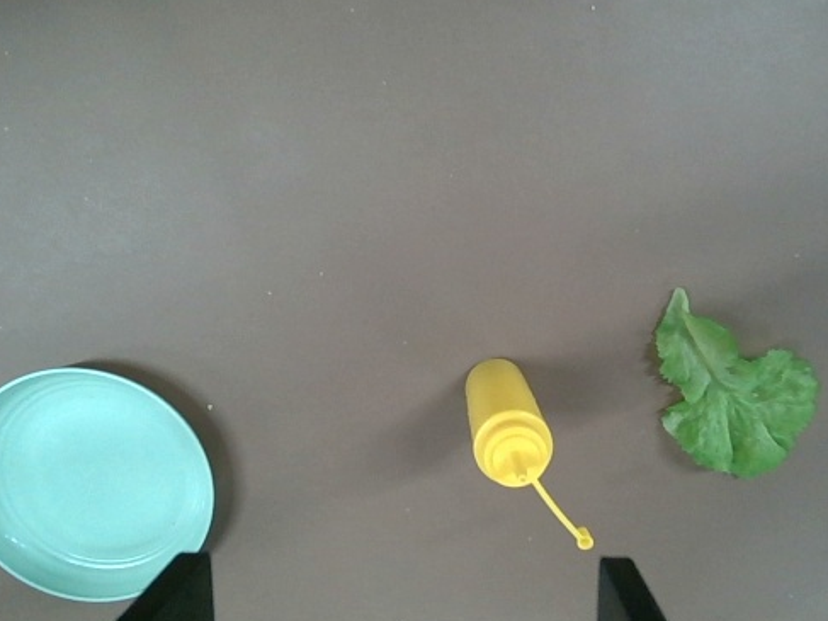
Input: What sign is the leaf's horizontal offset from centre if rightward counts as positive, negative or positive?
Output: Positive
Input: If the leaf is to end up where the yellow squeeze bottle at pixel x=512, y=439 is now, must it go right or left in the camera view?
Output: Left
